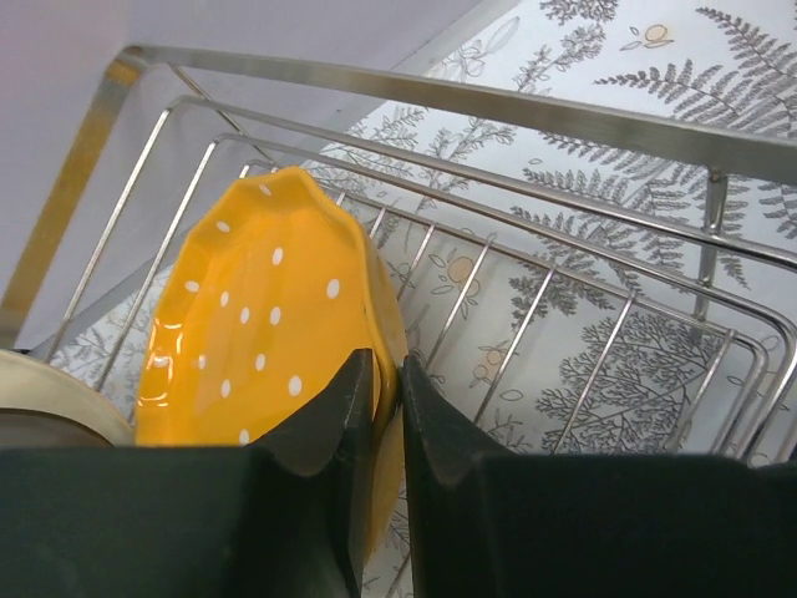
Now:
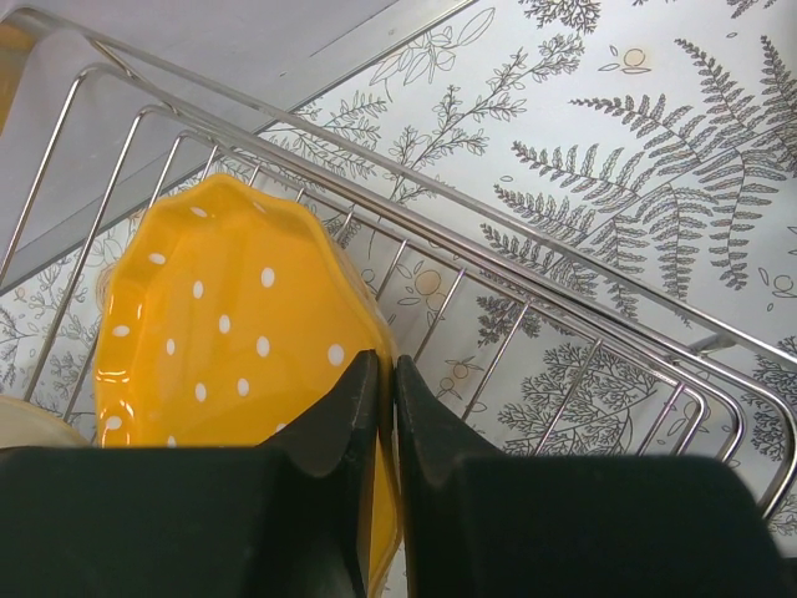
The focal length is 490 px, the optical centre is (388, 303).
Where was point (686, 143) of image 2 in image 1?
[720, 100]
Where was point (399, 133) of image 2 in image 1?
[433, 136]
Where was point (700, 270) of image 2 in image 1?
[752, 225]
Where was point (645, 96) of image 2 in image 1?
[670, 64]
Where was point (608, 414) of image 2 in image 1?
[660, 394]
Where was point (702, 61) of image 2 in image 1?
[728, 23]
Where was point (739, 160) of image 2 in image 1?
[782, 106]
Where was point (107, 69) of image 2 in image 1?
[191, 100]
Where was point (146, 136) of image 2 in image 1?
[218, 165]
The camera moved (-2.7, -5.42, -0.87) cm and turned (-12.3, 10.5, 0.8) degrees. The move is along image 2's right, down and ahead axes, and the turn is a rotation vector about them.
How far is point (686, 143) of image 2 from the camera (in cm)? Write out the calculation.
Same point in image 1: (720, 100)
Lens distortion: small
Corrected for the turn = (720, 100) rotated by (12.3, -10.5, -0.8) degrees = (628, -12)
Disparity in y = -12 - 143 = -155 px
Pixels from centre = -12 - 303 = -315 px
Depth = (focal length * move down - pixels from centre * move ahead) / disparity = (490 * (-5.42) - (-315) * (-0.87)) / (-155) = (-2655.8 - 274.05) / (-155) = -2929.85 / (-155) = 18.9 cm
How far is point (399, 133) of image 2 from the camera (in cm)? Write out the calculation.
Same point in image 1: (433, 136)
Lens distortion: small
Corrected for the turn = (433, 136) rotated by (12.3, -10.5, -0.8) degrees = (339, 7)
Disparity in y = 7 - 133 = -126 px
Pixels from centre = 7 - 303 = -296 px
Depth = (focal length * move down - pixels from centre * move ahead) / disparity = (490 * (-5.42) - (-296) * (-0.87)) / (-126) = (-2655.8 - 257.52) / (-126) = -2913.32 / (-126) = 23.1 cm
